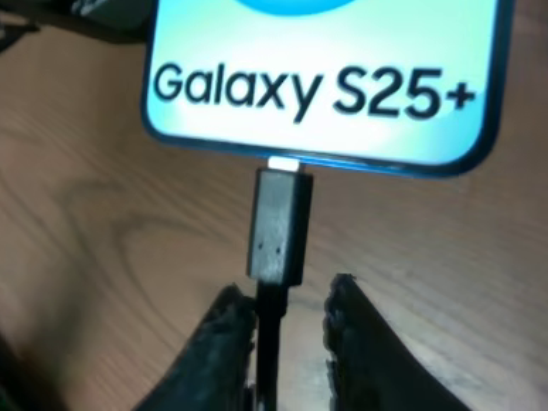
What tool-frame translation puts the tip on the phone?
right: 1.0 centimetres / up: 5.5 centimetres / forward: 1.1 centimetres
